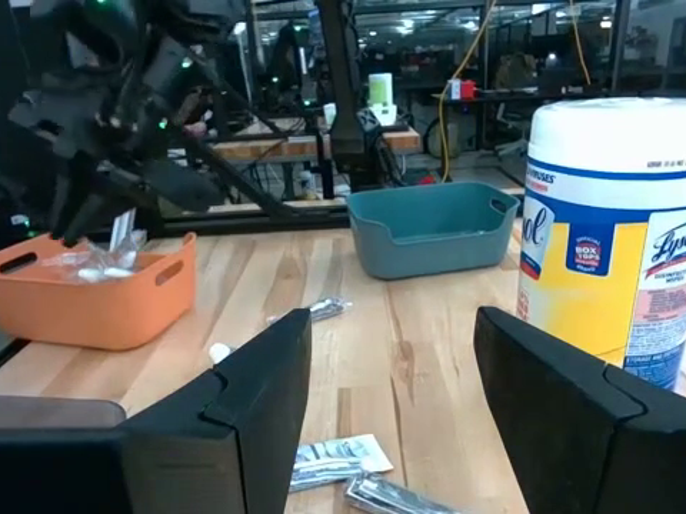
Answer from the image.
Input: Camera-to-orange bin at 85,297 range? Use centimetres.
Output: Approximately 43.0 cm.
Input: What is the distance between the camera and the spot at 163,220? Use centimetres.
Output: The depth is 79.4 cm.
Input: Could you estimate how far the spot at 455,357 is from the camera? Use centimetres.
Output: About 40.7 cm from the camera.
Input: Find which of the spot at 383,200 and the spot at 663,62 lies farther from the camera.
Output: The spot at 663,62 is deeper.
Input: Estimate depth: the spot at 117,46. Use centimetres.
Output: That's 37.5 cm.
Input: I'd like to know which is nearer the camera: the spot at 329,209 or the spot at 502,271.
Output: The spot at 502,271 sits closer.
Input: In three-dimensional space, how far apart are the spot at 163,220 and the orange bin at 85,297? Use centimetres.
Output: Looks like 38.4 cm.
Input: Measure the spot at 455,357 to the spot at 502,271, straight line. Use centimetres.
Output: 19.3 cm or so.
